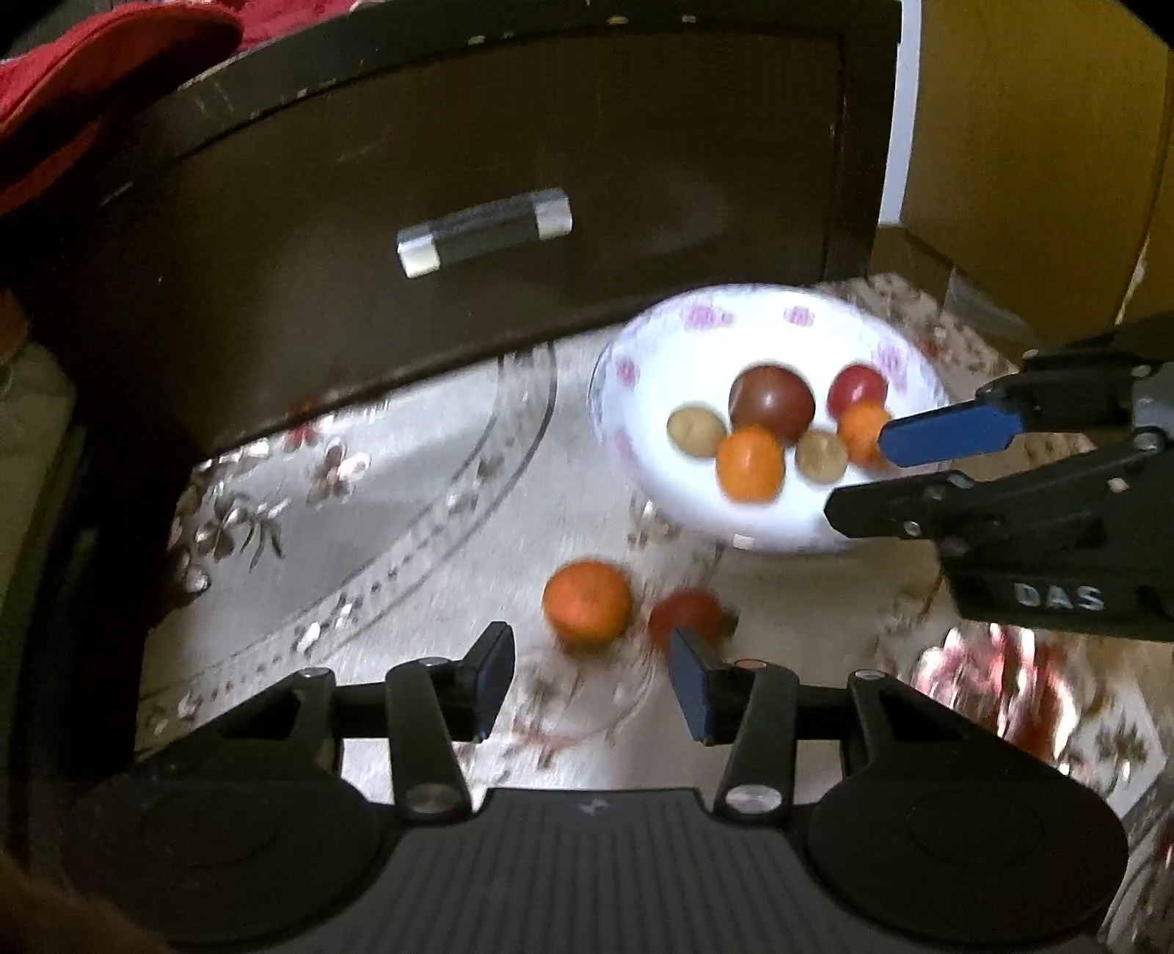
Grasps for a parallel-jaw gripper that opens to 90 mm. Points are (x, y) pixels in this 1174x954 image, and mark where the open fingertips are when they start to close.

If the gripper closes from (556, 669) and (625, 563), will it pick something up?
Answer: Yes

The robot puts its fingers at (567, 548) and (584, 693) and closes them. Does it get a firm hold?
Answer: Yes

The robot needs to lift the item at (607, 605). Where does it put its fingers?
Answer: [[588, 706], [594, 534]]

